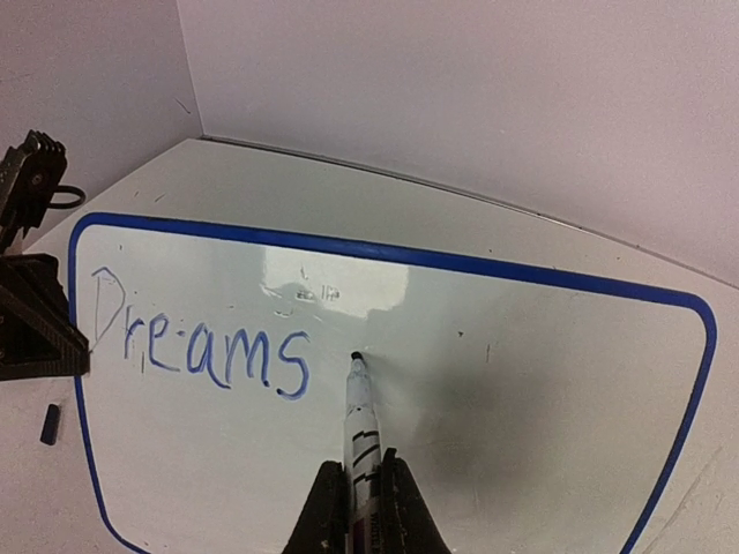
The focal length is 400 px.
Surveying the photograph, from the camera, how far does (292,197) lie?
543mm

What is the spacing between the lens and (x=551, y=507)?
0.452 ft

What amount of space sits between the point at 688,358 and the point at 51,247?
72.2 cm

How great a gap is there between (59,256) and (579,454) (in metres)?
0.641

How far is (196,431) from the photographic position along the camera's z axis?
16.0 cm

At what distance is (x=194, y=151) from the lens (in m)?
0.699

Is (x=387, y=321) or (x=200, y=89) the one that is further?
(x=200, y=89)

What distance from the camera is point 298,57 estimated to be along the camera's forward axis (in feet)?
1.842

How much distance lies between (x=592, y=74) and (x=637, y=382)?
401 millimetres

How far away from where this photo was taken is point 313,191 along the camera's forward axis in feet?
1.819

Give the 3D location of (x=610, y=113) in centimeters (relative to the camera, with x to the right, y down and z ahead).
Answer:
(29.8, -19.7, 38.3)

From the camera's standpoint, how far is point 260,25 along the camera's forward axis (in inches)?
21.71

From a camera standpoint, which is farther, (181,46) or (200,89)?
(200,89)

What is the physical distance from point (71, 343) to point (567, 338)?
8.78 inches

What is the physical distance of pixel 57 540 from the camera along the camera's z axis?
0.206m

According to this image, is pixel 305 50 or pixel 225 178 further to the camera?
pixel 225 178

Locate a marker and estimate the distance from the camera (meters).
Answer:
(361, 421), 0.106 meters

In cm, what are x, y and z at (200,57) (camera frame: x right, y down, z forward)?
(-31.6, -43.7, 66.0)
